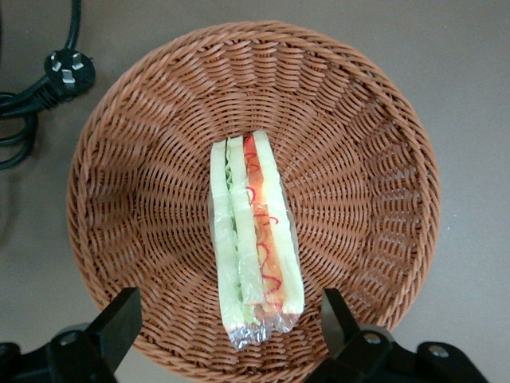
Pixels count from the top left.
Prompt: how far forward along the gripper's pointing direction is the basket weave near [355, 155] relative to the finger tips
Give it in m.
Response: 0.126 metres.

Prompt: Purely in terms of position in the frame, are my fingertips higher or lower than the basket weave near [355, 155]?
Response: Lower.

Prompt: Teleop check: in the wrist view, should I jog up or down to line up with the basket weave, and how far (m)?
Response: 0.068 metres up.

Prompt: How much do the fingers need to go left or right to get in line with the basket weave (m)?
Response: 0.101 metres to the right.

